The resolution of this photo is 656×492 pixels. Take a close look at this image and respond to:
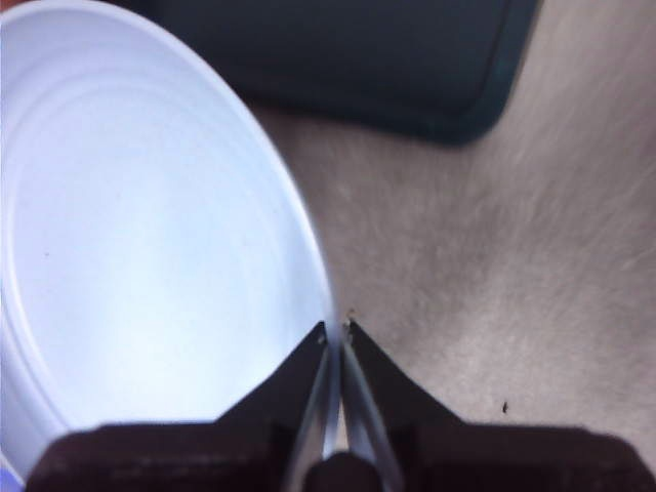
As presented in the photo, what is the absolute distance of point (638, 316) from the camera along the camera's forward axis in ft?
0.709

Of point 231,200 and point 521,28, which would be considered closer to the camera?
point 231,200

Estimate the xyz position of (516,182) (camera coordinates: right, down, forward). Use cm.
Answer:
(8.9, -3.1, 23.0)

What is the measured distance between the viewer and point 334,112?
0.806 ft

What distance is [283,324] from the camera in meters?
0.158

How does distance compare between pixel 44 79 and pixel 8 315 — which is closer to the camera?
pixel 44 79

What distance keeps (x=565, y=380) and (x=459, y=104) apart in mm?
144

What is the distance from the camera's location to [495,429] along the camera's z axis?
2.29 inches

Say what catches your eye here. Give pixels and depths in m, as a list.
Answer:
- blue plate (145, 257): 0.178 m

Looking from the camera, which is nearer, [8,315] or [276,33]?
[8,315]

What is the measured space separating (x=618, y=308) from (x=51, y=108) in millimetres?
253

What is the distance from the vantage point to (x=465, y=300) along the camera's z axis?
23.3 centimetres

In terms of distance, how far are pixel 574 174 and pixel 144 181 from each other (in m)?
0.193

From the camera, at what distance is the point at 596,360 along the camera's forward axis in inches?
8.63

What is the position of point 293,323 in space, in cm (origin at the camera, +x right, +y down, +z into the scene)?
(-1.4, 2.7, 15.5)

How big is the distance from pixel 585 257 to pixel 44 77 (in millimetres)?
237

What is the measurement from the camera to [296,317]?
154mm

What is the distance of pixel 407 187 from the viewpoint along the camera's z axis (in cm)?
24.1
